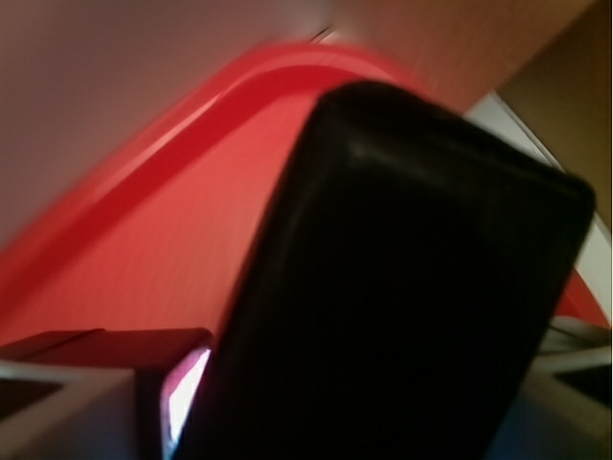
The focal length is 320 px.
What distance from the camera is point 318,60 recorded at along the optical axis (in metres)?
0.130

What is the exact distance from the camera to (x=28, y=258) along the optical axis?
0.416 ft

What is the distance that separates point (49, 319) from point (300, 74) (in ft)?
0.523

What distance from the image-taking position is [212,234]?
0.141 m

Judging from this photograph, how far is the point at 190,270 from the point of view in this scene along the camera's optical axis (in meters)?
0.141

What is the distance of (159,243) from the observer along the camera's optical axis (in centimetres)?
14.1

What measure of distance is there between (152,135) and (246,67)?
0.047 metres

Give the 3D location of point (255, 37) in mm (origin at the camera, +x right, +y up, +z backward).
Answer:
(-14, 78, -122)

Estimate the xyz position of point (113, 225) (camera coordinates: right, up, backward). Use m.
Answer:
(-0.079, 0.004, -0.138)

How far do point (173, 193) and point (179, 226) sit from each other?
15 mm

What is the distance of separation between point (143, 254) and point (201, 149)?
0.054 m

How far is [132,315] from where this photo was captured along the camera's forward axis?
0.141 metres

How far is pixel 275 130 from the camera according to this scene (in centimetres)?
14.2

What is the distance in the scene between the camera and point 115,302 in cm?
14.1
